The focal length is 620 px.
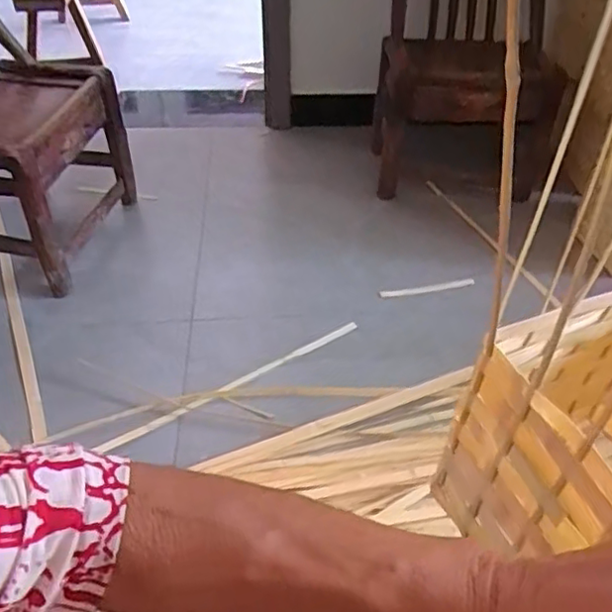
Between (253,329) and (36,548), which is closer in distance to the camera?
(36,548)

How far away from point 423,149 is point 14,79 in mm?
1019

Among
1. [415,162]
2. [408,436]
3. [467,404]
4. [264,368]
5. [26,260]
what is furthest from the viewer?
[415,162]

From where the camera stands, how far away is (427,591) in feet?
0.88

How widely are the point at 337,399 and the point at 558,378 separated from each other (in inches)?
22.85

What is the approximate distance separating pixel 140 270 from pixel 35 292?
215 mm

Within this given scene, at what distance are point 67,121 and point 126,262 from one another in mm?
321

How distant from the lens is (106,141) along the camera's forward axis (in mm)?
1442

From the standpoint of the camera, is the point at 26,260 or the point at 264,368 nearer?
the point at 264,368

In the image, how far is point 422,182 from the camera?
1.54 m

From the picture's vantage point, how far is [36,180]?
3.672 feet

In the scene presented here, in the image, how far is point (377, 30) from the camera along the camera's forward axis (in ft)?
5.90

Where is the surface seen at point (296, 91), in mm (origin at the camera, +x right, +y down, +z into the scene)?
(-29, -662, 1892)

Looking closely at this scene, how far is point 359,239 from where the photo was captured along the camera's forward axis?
4.719 feet

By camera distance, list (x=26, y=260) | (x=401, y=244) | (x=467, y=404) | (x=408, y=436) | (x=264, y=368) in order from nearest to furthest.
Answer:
1. (x=467, y=404)
2. (x=408, y=436)
3. (x=264, y=368)
4. (x=26, y=260)
5. (x=401, y=244)

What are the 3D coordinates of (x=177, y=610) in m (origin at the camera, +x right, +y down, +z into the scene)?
(-0.060, 0.144, 0.299)

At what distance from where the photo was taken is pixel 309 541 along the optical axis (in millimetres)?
290

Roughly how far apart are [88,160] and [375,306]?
79.4 centimetres

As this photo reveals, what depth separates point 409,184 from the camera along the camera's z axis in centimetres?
154.0

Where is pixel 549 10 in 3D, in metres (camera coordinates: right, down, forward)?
(0.519, -0.632, 1.298)

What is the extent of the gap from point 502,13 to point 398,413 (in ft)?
3.26

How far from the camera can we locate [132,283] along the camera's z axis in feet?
4.33

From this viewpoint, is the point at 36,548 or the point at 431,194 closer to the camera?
the point at 36,548
